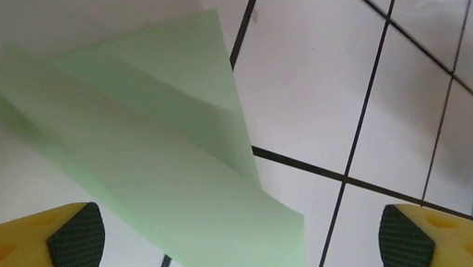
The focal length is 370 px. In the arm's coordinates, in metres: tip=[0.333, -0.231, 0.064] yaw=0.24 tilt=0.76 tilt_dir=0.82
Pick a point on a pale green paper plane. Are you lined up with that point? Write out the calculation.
Pale green paper plane: pixel (155, 140)
Going straight down, the gripper lands at: (149, 169)
Gap right in the picture ≈ 0.003 m
Gap up in the picture ≈ 0.011 m
Picture right, in the arm's axes = (cos(yaw), sin(yaw)) = (cos(0.24), sin(0.24)) = (0.971, 0.238)
Picture up, in the arm's axes = (-sin(yaw), cos(yaw)) = (-0.238, 0.971)
Move = gap right · picture right + gap up · picture up = 0.003 · (0.971, 0.238) + 0.011 · (-0.238, 0.971) = (0.000, 0.011) m
Goal = tip + move = (0.333, -0.231) + (0.000, 0.011) = (0.333, -0.220) m
Distance to move = √(0.000² + 0.011²) = 0.011 m
Lined up (within 0.02 m)? 0.011 < 0.02, so yes
